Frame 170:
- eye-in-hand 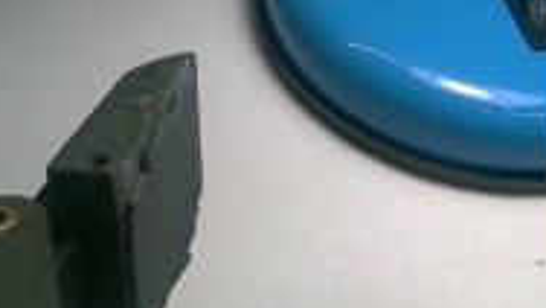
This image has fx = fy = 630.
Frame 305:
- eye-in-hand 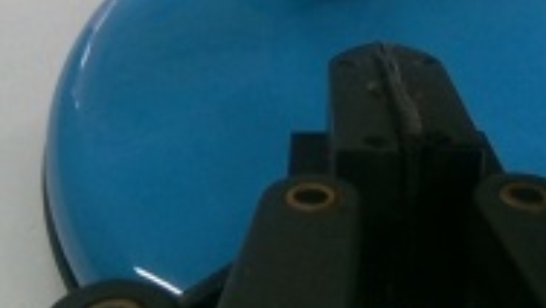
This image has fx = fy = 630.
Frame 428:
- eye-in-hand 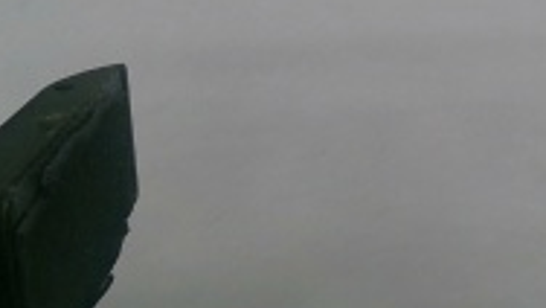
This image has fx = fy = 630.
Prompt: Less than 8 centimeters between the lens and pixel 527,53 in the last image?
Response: no

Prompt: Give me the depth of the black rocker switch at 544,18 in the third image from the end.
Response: 16.1 centimeters

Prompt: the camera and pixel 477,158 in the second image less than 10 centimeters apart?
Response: yes

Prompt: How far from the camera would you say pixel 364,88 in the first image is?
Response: 15.7 centimeters

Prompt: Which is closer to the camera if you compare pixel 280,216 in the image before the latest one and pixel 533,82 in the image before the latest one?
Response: pixel 280,216 in the image before the latest one

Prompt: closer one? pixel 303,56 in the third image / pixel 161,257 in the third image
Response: pixel 161,257 in the third image

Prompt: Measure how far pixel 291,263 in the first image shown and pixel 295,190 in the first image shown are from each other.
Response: 1.9 centimeters

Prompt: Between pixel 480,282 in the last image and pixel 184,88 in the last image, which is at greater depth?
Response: pixel 184,88 in the last image

